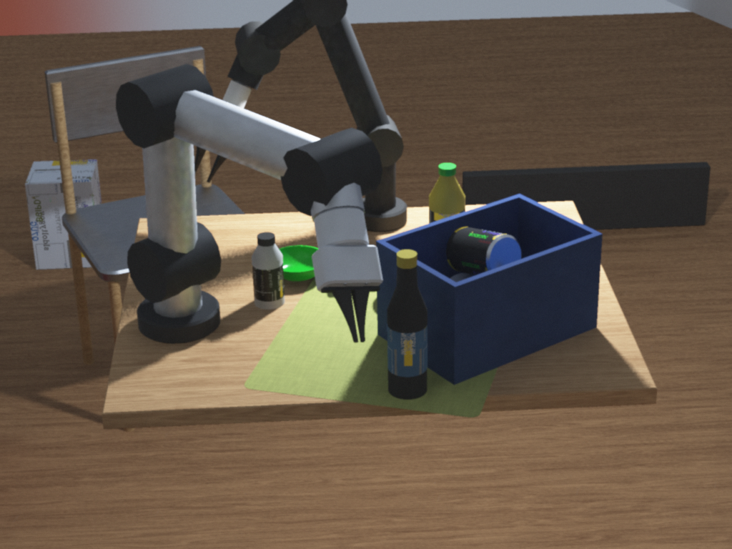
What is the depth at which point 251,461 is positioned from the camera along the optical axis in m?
3.662

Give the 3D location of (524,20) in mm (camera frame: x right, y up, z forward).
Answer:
(735, 1180, 6859)

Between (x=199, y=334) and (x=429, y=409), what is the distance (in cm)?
42.9

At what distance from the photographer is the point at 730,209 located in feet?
16.211

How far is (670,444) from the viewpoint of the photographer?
3.696 meters

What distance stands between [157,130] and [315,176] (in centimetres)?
26.1

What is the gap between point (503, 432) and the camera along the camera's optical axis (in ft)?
12.323

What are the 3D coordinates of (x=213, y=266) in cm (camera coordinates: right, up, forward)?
(-24.8, 1.2, 240.3)

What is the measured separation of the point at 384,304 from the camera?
2.371 m

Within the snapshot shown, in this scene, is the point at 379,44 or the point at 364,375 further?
the point at 379,44

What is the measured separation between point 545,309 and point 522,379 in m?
0.125

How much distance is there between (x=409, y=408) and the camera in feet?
7.260

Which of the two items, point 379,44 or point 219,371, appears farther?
point 379,44

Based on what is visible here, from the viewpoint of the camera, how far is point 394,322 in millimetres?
2184

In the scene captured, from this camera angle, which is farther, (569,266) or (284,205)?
(284,205)

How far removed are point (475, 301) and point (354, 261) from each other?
21.1 centimetres

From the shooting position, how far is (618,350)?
92.78 inches
